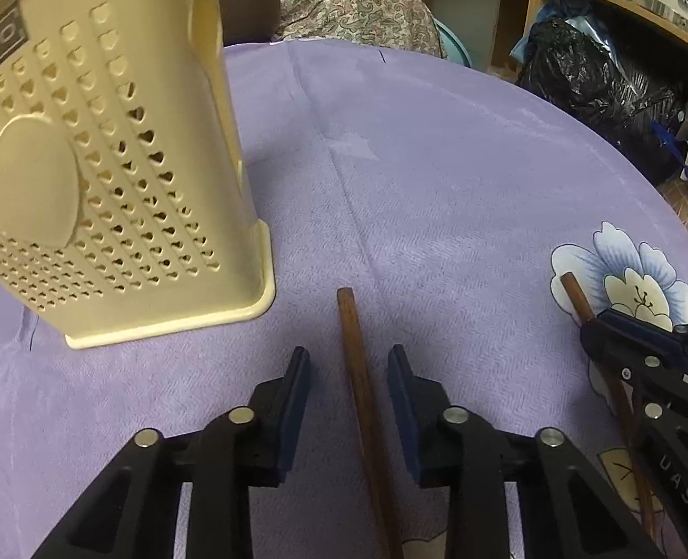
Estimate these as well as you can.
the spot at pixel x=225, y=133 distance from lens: 0.089 m
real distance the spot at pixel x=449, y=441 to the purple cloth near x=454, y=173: 0.171 m
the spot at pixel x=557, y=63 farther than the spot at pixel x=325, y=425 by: 0.266 m
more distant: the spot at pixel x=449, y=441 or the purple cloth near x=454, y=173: The purple cloth near x=454, y=173
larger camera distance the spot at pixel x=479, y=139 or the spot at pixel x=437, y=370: The spot at pixel x=479, y=139
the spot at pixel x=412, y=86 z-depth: 0.274 m
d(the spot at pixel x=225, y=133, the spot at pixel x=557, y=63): 0.608 m
